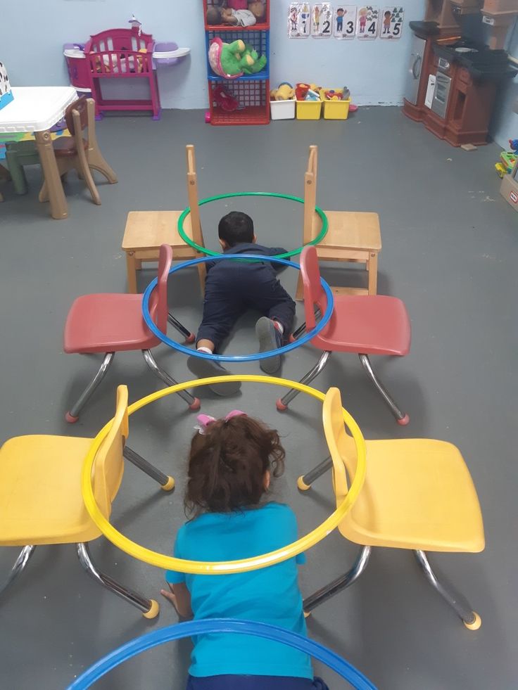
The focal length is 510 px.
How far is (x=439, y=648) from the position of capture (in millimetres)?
1517

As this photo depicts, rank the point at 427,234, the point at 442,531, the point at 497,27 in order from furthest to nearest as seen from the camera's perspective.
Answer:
the point at 497,27, the point at 427,234, the point at 442,531

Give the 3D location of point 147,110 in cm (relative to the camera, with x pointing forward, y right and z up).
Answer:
(557, -121, 256)

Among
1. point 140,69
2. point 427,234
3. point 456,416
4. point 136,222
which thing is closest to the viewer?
point 456,416

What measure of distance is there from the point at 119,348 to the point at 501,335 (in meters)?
1.92

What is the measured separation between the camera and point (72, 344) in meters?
2.05

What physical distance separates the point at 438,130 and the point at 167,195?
2.78 meters

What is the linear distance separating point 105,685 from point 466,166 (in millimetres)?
4456

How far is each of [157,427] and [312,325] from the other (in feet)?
2.60

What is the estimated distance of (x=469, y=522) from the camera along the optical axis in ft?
4.43

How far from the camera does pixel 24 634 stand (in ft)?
5.11

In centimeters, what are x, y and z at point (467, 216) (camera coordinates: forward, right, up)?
(369, 150, 92)

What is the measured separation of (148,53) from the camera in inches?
200

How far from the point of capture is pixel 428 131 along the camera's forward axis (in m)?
5.10

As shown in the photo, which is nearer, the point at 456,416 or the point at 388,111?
the point at 456,416

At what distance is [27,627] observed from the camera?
157 centimetres

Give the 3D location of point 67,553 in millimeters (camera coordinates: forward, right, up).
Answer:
(1753, -654, -715)

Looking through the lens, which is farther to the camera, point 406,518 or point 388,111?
point 388,111

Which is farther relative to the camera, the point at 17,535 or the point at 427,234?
the point at 427,234

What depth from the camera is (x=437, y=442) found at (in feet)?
5.17

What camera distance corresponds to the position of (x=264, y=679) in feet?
3.50

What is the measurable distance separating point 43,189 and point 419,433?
3.30 m

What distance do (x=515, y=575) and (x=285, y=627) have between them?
0.95 metres
